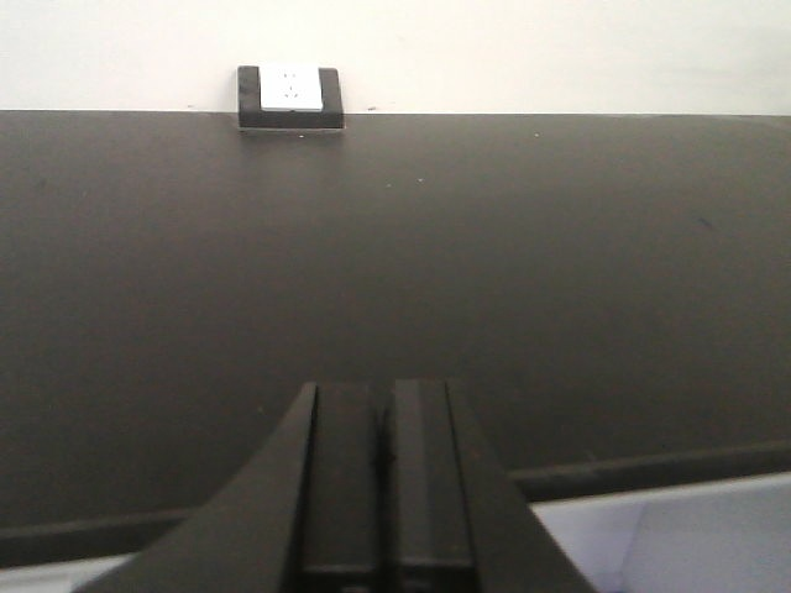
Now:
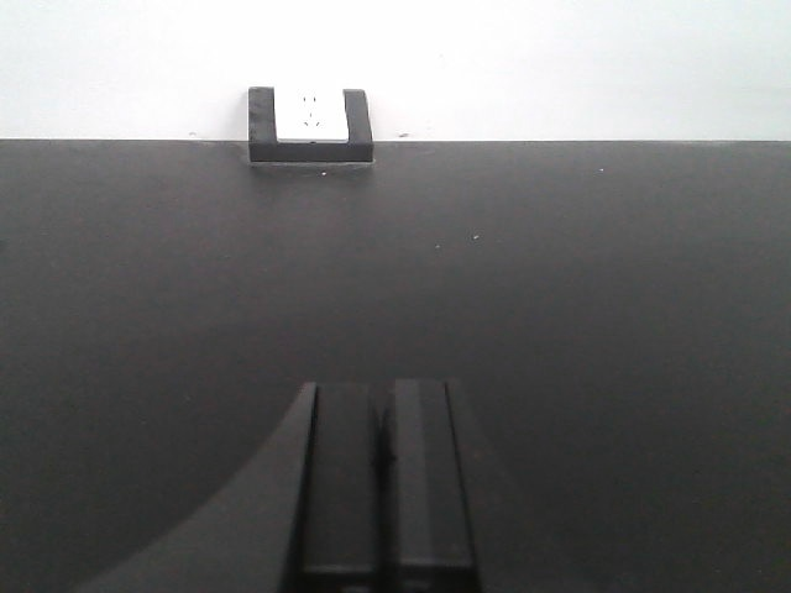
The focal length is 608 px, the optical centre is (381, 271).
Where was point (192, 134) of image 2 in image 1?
[189, 106]
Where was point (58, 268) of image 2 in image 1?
[88, 197]
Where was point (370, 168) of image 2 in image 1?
[341, 133]
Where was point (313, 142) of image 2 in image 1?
[293, 111]
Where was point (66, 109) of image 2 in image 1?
[82, 85]
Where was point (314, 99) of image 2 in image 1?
[293, 75]
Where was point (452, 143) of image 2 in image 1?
[414, 115]
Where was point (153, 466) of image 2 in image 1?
[171, 305]
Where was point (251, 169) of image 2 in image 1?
[241, 134]
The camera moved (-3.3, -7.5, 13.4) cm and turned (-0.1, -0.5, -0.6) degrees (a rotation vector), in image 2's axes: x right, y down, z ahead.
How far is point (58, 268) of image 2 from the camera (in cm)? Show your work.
In image 1: (88, 197)
Lens distortion: small
With the camera's turn undone = (88, 197) rotated by (0.1, 0.5, 0.6) degrees = (95, 193)
Parallax in y = 193 - 268 = -75 px
Pixels from centre = 193 - 271 = -78 px
Depth = (focal length * move down - pixels from centre * move ahead) / parallax = (608 * (-7.5) - (-78) * 13.4) / (-75) = (-4560 - (-1045.2)) / (-75) = -3514.8 / (-75) = 46.9 cm
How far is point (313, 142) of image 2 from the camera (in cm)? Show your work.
In image 1: (293, 111)
Lens distortion: small
With the camera's turn undone = (293, 111) rotated by (0.1, 0.5, 0.6) degrees = (300, 109)
Parallax in y = 109 - 142 = -33 px
Pixels from centre = 109 - 271 = -162 px
Depth = (focal length * move down - pixels from centre * move ahead) / parallax = (608 * (-7.5) - (-162) * 13.4) / (-33) = (-4560 - (-2170.8)) / (-33) = -2389.2 / (-33) = 72.4 cm
